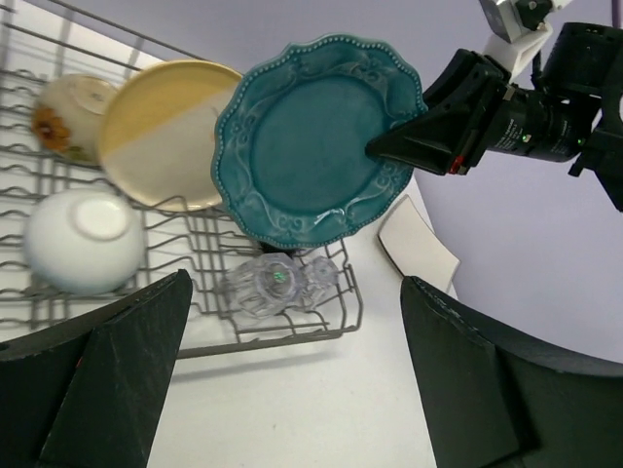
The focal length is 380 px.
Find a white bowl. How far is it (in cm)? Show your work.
Location: (83, 234)
Opposite edges: (84, 189), (84, 294)
Span in the image = 294 - 189 = 105 px
Real span ≈ 10.7 cm
Depth = focal length × real span / span in the image = 380 × 10.7 / 105 = 38.7 cm
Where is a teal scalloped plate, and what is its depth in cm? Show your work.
Location: (297, 180)
Opposite edges: (290, 248), (341, 34)
Span in the image = √((341 - 290)² + (248 - 34)²) = 220 px
Real span ≈ 19.9 cm
Depth = focal length × real span / span in the image = 380 × 19.9 / 220 = 34.4 cm
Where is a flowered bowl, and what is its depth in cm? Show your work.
Location: (70, 106)
Opposite edges: (61, 155), (81, 74)
Span in the image = √((81 - 61)² + (155 - 74)²) = 83 px
Real span ≈ 9.8 cm
Depth = focal length × real span / span in the image = 380 × 9.8 / 83 = 44.9 cm
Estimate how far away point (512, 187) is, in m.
0.880
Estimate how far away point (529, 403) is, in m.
0.063
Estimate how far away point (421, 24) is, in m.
0.682
